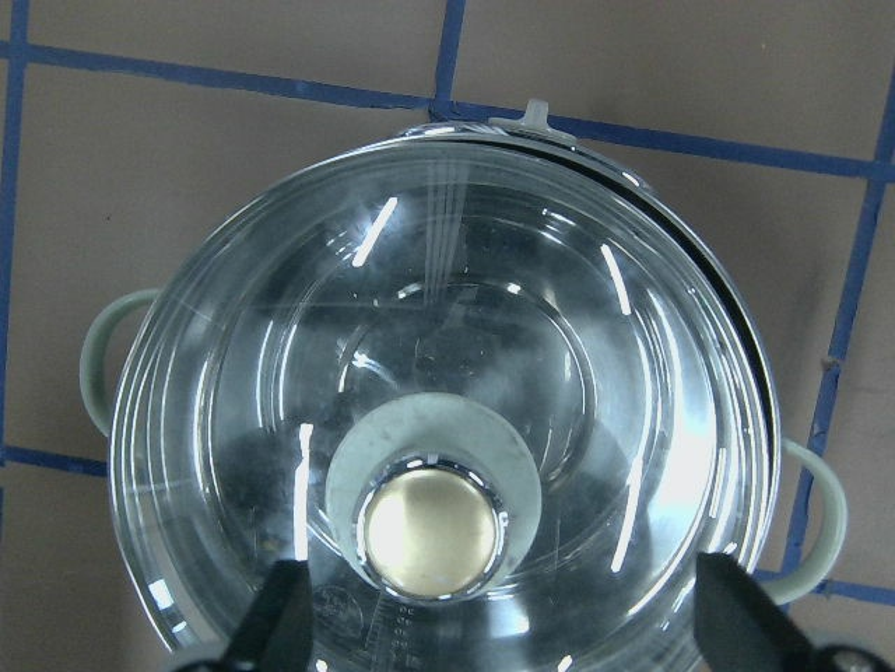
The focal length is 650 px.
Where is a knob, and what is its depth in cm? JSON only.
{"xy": [432, 525], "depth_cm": 18.3}
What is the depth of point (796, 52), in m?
0.344
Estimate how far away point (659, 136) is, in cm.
35.3
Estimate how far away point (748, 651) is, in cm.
11.8
